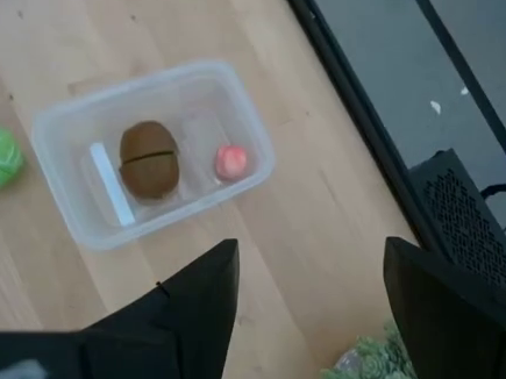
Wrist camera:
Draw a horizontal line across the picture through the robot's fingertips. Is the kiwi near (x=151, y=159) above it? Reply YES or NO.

YES

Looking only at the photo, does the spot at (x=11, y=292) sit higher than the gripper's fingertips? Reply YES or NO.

NO

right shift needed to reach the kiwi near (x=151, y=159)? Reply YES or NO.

NO

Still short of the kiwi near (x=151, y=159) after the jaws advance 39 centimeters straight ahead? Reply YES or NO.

NO

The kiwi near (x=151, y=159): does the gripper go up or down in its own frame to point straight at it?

down

